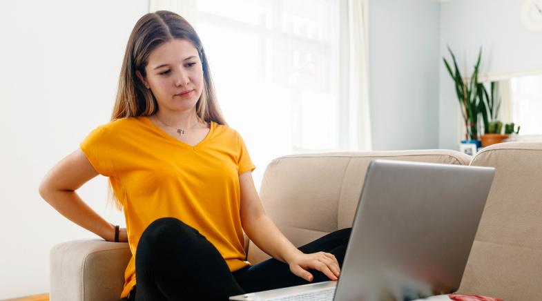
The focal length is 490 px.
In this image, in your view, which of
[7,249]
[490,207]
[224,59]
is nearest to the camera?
[490,207]

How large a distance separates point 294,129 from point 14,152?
6.87ft

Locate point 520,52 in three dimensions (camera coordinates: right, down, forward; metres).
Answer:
(2.39, -0.94, 4.69)

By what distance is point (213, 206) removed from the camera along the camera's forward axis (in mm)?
1310

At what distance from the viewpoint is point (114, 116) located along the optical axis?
4.48 ft

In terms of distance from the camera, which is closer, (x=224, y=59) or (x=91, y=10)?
(x=91, y=10)

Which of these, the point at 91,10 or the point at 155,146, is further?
the point at 91,10

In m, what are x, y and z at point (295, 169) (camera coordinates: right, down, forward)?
(0.08, 0.06, 1.62)

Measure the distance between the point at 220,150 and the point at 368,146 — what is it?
10.4ft

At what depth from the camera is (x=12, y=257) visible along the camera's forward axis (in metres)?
2.50

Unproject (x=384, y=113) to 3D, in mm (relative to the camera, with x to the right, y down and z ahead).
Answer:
(1123, -364, 4824)

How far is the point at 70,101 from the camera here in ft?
8.91

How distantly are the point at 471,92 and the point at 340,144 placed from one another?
5.28ft

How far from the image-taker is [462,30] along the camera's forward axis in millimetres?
5191

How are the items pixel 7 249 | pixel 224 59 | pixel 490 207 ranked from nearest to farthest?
pixel 490 207
pixel 7 249
pixel 224 59

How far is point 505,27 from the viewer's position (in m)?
4.80

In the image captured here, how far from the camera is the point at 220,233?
4.27 feet

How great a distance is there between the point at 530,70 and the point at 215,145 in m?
4.22

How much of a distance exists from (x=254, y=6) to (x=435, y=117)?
2659mm

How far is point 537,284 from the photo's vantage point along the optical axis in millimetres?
1059

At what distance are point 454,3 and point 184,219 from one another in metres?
4.92

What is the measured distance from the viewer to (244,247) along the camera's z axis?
156 centimetres

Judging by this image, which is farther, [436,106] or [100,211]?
[436,106]
